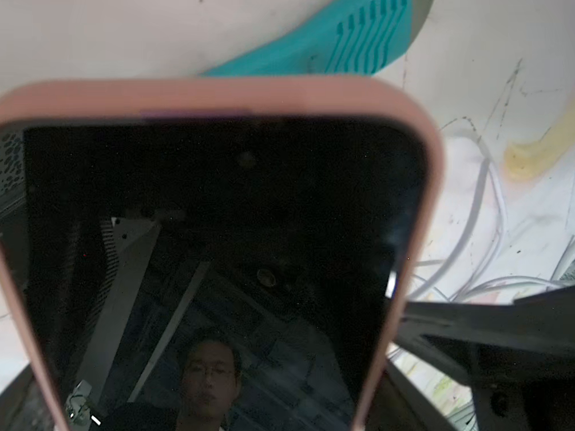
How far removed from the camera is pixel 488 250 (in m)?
0.400

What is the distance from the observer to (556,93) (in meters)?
0.307

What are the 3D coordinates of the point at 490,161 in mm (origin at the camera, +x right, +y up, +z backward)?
(137, 38, -302)

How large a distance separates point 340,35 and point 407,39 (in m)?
0.035

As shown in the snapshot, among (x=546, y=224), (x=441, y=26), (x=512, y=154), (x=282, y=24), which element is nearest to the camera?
(x=282, y=24)

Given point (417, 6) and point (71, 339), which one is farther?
point (417, 6)

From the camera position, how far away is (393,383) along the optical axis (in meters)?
0.092

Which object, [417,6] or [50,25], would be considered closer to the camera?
[50,25]

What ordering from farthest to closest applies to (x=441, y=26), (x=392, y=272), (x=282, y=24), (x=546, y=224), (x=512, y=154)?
(x=546, y=224) > (x=512, y=154) > (x=441, y=26) > (x=282, y=24) > (x=392, y=272)

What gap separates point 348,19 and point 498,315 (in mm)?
99

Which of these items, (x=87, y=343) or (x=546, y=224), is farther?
(x=546, y=224)

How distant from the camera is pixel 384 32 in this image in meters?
0.151

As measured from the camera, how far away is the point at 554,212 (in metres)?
0.457

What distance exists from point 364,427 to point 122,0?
122mm

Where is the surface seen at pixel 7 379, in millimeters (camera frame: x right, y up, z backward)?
(-112, -62, -144)

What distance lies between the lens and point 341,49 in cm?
14.3

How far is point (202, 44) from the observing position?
0.397ft

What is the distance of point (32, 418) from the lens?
79 millimetres

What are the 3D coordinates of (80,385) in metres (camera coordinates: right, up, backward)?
(-0.043, -0.033, -0.078)

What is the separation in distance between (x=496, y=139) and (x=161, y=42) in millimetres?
248

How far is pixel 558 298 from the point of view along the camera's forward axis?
0.437 ft

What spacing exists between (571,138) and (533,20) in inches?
6.79

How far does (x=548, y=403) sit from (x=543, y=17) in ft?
0.637
